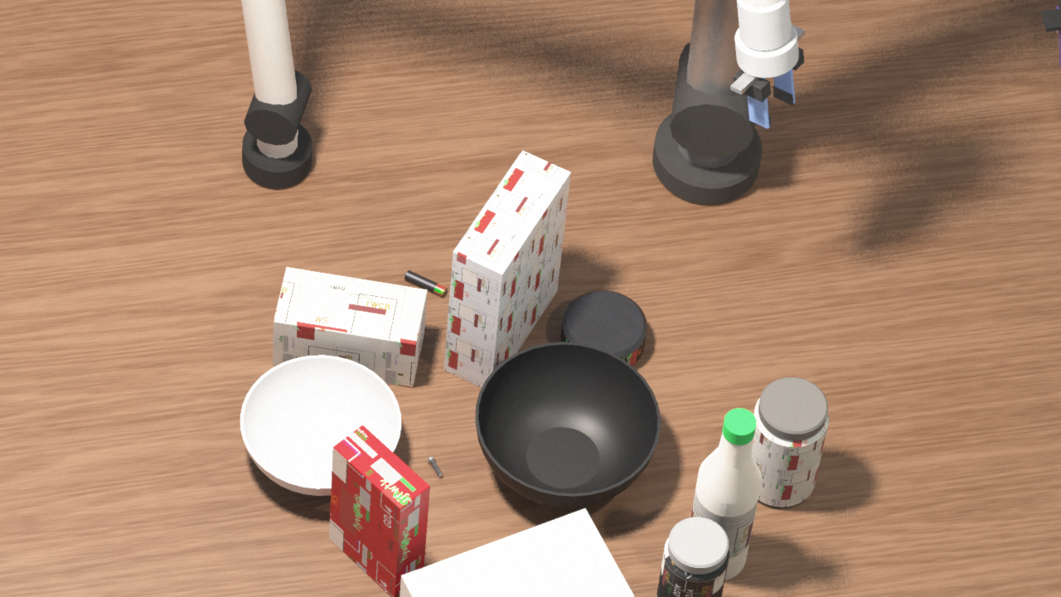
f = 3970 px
Give me the range from the camera to the spot at column 487, row 1.
Options: 14.7 m | 7.9 m | 4.3 m
-> 4.3 m
If you stretched a string from the box at pixel column 377, row 509 straight to the bowl at pixel column 567, row 424, how long would it be?
Options: 0.3 m | 0.5 m
-> 0.3 m
Depth of the bowl at pixel column 567, row 424 from the viewer?
Options: 3.9 m | 8.1 m
-> 3.9 m
